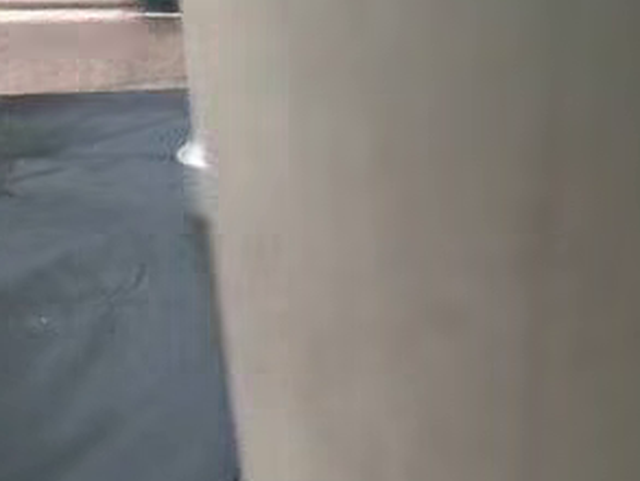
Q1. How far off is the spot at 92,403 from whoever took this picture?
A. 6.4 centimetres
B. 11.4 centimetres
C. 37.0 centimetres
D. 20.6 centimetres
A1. C.

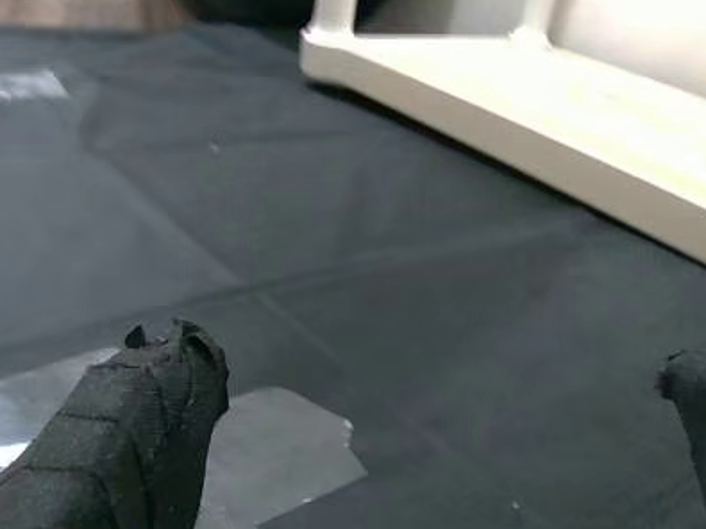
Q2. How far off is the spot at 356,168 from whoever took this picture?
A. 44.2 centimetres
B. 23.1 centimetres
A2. A.

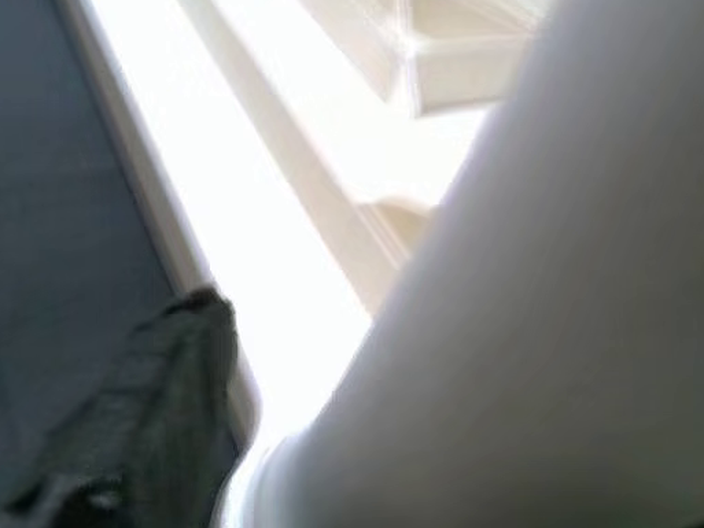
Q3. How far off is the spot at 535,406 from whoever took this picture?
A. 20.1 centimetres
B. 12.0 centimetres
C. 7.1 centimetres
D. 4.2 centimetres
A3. C.

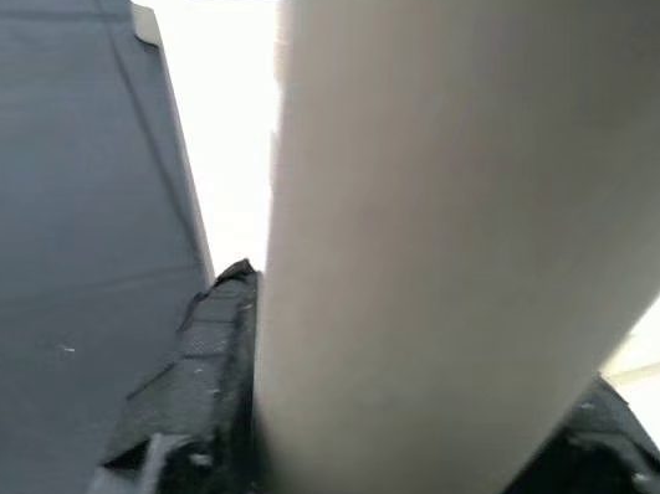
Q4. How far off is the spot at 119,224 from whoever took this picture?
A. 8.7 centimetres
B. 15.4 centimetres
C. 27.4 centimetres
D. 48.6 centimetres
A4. C.

